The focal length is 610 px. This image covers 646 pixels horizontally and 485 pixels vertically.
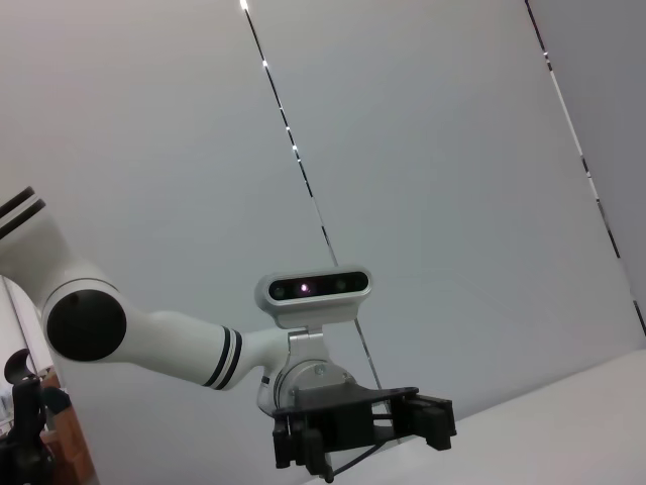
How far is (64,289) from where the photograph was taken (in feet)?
1.610

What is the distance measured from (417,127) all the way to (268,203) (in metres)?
0.247

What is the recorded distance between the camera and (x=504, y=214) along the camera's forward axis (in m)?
0.916

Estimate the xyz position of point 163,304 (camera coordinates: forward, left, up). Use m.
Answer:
(0.858, 0.234, -0.085)

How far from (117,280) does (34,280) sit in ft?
1.147

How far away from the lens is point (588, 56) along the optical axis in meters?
0.828

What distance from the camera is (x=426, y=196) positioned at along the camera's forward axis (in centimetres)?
90.8

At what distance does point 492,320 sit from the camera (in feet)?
3.007

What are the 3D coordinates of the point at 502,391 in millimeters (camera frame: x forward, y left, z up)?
(918, -257, -220)

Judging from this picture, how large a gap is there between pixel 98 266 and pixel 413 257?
447mm

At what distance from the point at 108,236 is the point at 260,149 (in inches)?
9.62

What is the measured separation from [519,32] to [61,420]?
15.149ft

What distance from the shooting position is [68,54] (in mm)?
851

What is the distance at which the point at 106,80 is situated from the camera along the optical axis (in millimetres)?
855

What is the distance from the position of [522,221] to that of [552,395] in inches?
9.94

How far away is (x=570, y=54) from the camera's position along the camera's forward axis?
86.7 centimetres

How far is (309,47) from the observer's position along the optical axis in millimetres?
892

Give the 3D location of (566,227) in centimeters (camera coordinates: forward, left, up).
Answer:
(92.2, -35.5, 2.4)
